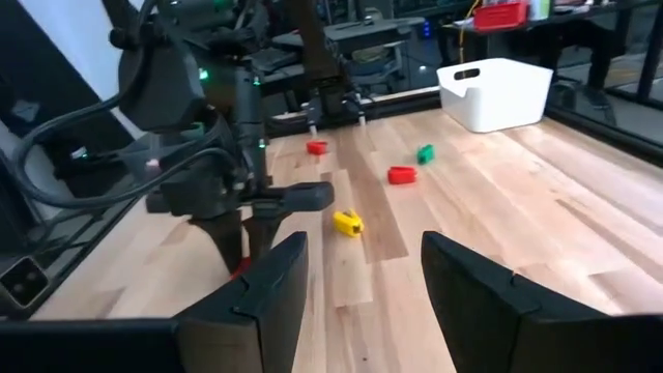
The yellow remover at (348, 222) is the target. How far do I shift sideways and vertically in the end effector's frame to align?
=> 0.2 centimeters right, 11.5 centimeters down
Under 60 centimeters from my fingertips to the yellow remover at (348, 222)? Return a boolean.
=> true
